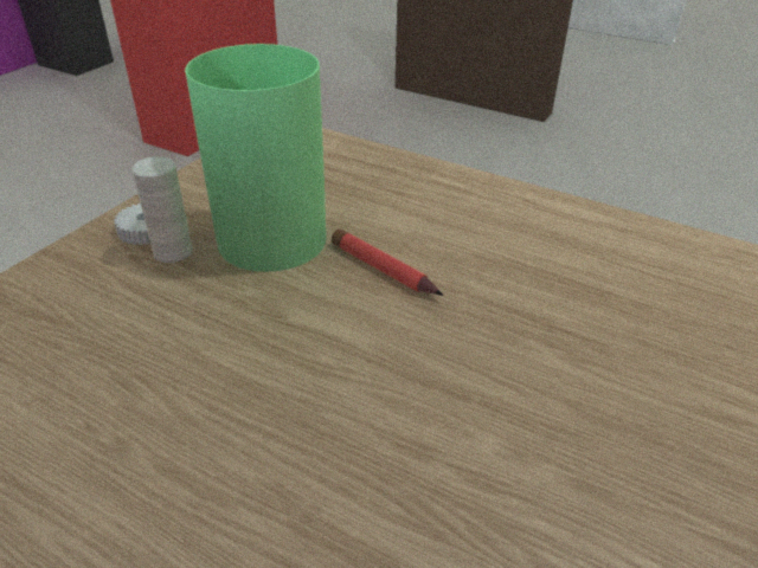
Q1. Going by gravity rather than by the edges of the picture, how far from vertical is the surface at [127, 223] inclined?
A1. 89°

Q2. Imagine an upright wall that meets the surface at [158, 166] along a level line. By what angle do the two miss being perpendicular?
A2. 0°

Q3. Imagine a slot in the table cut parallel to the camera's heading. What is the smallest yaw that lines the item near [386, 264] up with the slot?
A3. 48°

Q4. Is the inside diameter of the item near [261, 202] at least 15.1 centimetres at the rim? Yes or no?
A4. No

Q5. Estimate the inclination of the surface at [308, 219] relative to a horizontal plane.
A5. 89°

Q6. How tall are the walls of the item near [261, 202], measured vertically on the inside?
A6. 13.3 centimetres

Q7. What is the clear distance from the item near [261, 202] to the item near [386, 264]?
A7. 0.6 centimetres

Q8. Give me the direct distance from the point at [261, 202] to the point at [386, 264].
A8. 9.9 centimetres

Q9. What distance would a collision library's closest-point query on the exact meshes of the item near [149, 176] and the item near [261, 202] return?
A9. 1.8 centimetres

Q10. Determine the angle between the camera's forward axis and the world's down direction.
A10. 52°

